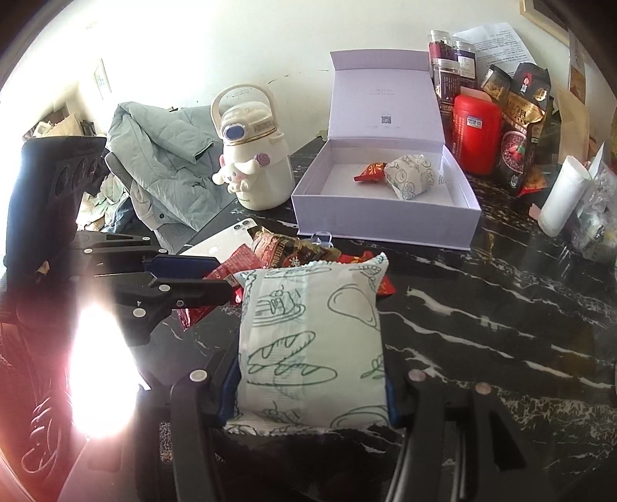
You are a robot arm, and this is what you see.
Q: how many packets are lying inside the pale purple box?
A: there are two packets in it.
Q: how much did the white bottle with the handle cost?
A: can't tell from a photo
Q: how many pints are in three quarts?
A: three quarts is six pints.
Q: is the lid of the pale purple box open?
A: yes, the lid is standing open.
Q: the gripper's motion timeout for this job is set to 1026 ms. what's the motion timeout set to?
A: it's set to 1026 ms.
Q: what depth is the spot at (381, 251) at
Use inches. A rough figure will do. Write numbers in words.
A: eleven inches
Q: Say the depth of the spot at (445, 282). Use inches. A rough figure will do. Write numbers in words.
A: nine inches
